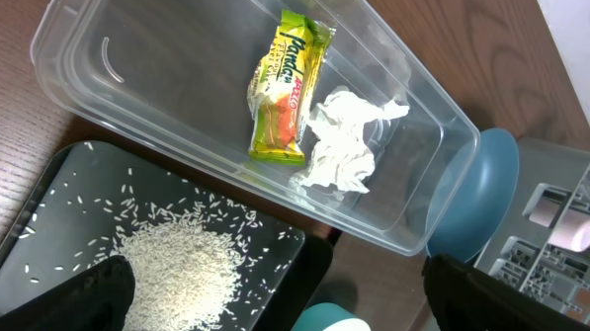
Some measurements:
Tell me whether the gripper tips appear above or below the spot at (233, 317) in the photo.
above
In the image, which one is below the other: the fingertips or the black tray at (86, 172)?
the fingertips
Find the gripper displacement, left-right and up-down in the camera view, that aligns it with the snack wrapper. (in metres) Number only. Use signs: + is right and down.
[+0.006, -0.014]
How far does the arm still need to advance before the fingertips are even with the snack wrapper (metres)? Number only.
0.179
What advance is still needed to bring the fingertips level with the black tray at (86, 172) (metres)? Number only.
0.137
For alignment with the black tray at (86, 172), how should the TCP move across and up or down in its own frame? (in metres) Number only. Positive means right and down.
[-0.141, +0.042]
